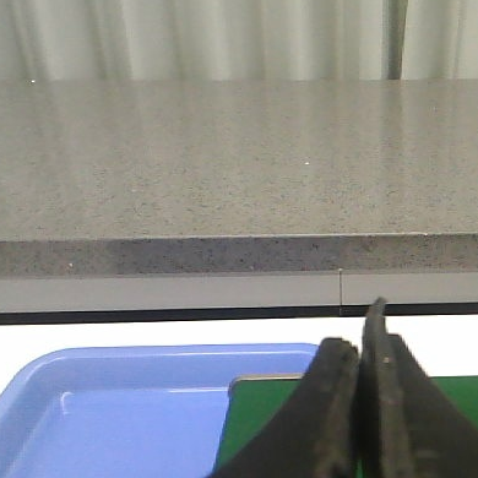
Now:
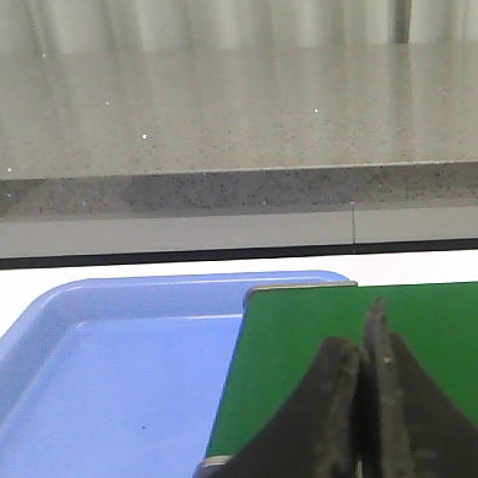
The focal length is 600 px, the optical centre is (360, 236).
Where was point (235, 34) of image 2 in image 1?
[228, 67]
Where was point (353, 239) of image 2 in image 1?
[340, 301]
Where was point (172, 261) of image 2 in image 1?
[158, 321]
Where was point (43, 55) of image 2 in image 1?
[33, 82]
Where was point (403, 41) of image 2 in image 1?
[396, 76]
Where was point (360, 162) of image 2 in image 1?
[350, 230]
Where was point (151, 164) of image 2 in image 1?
[139, 226]
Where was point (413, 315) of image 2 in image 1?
hidden
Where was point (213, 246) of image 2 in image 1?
[200, 307]
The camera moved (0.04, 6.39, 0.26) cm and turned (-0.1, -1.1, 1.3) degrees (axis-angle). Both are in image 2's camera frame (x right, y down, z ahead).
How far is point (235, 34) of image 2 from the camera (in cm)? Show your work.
Match in image 1: (228, 67)
Lens distortion: small
Without the rotation = (228, 67) rotated by (0.1, 1.1, -1.3) degrees = (236, 69)
Disparity in y = 69 − 34 = 35 px
Pixels from centre = 69 − 236 = -167 px
Depth = (focal length × move down − pixels from centre × move ahead) / disparity = (600 × 6.39 − (-167) × 0.26) / 35 = (3834 − (-43.42)) / 35 = 3877.42 / 35 = 110.8 cm
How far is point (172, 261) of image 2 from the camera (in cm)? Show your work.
Match in image 1: (158, 321)
Lens distortion: small
Without the rotation = (158, 321) rotated by (0.1, 1.1, -1.3) degrees = (173, 324)
Disparity in y = 324 − 261 = 63 px
Pixels from centre = 324 − 236 = 88 px
Depth = (focal length × move down − pixels from centre × move ahead) / disparity = (600 × 6.39 − 88 × 0.26) / 63 = (3834 − 22.88) / 63 = 3811.12 / 63 = 60.5 cm
